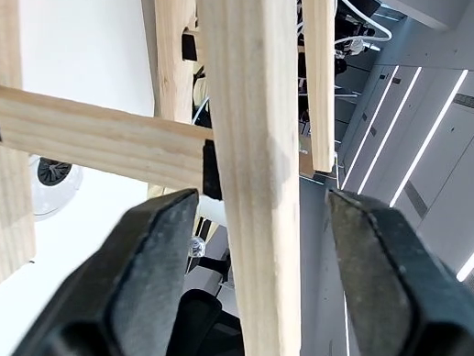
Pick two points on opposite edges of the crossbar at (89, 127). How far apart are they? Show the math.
Physical size ≈ 2.7 cm
Opposite edges: (81, 166), (94, 105)
Apparent size = √((94 - 81)² + (166 - 105)²) = 62 px
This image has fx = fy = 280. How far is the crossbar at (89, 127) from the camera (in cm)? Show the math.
Distance = focal length · physical size / apparent size = 280 · 2.7 / 62 = 12.2 cm
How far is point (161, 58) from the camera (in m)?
0.273
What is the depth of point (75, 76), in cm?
19.7
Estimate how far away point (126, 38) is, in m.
0.233
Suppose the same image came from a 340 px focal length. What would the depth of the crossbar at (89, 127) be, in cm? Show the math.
Distance = focal length · physical size / apparent size = 340 · 2.7 / 62 = 14.8 cm
